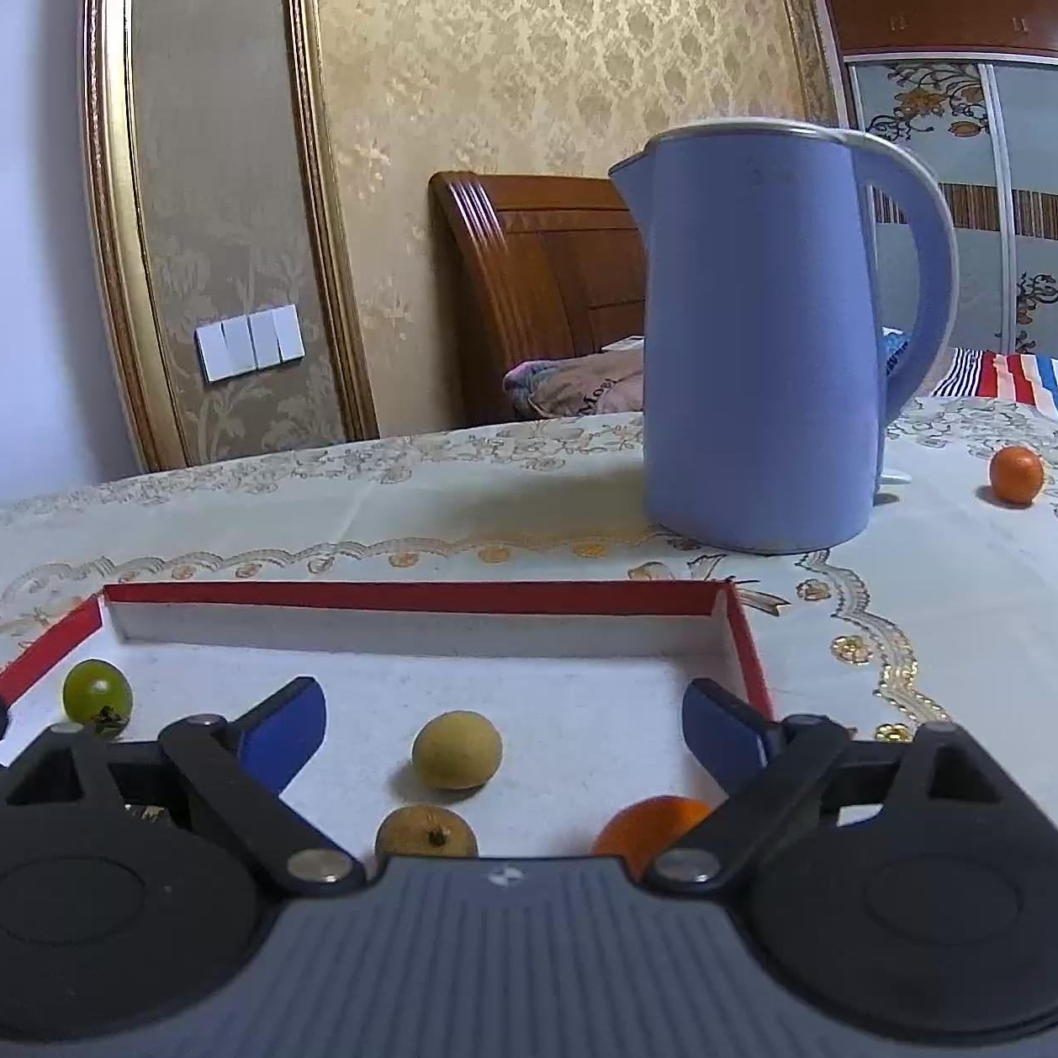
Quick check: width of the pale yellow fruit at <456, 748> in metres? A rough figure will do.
0.03 metres
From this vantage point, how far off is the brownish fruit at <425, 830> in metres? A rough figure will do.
0.16 metres
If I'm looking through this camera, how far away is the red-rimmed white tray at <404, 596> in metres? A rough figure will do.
0.26 metres
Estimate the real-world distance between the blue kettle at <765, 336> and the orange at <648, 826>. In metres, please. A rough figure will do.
0.25 metres
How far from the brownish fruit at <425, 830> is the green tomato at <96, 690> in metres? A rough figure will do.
0.17 metres
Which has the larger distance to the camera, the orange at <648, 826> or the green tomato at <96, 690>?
the green tomato
